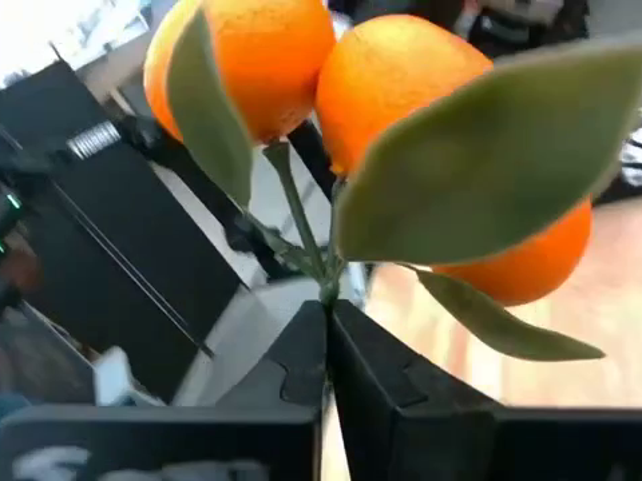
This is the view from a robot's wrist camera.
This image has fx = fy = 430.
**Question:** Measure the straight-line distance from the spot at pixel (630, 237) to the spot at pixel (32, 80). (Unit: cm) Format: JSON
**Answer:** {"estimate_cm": 235.4}

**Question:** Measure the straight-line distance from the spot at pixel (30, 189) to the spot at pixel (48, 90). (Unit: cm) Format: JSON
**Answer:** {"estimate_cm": 181.8}

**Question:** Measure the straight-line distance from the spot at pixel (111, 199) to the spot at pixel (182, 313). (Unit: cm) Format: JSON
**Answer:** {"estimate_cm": 75.0}

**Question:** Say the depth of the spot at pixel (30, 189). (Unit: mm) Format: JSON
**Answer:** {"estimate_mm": 563}

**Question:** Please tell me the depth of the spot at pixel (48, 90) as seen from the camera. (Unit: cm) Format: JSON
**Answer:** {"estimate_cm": 198.1}

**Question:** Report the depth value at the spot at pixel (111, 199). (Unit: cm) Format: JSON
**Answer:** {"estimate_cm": 221.8}

